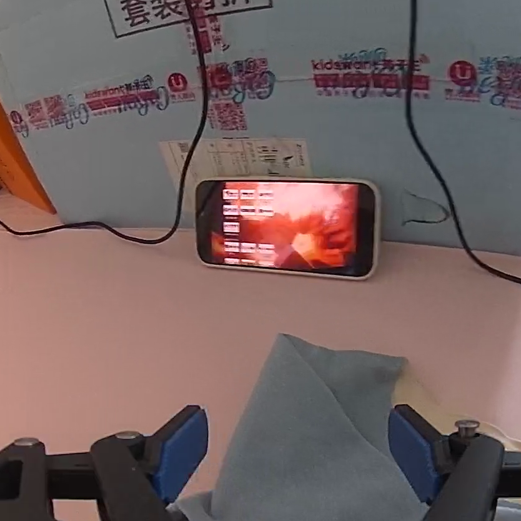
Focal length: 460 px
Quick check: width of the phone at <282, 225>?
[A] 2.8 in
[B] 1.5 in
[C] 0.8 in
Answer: A
